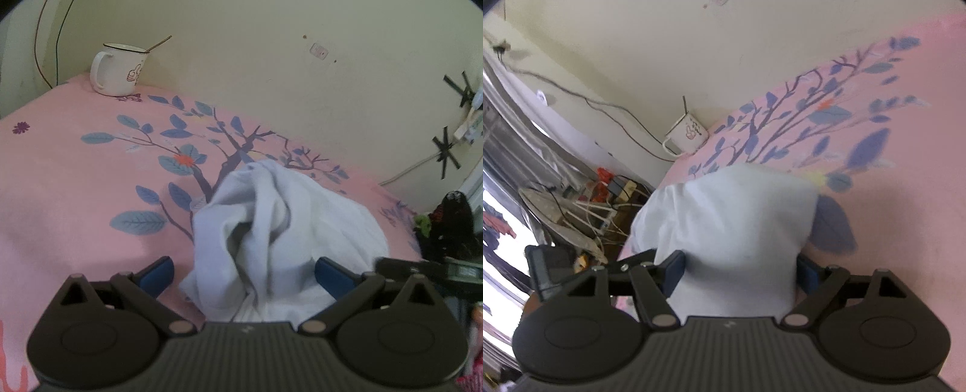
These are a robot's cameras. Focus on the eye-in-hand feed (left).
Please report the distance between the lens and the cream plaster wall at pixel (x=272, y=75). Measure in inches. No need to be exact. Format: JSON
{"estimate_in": 15}
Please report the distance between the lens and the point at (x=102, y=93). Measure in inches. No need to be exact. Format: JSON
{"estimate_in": 11}
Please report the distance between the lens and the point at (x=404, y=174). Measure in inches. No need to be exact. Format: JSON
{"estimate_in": 21}
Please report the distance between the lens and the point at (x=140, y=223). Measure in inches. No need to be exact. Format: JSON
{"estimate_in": 6}
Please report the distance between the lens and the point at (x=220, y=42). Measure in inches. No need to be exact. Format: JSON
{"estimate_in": 13}
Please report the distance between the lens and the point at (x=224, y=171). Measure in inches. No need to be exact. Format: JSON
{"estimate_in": 11}
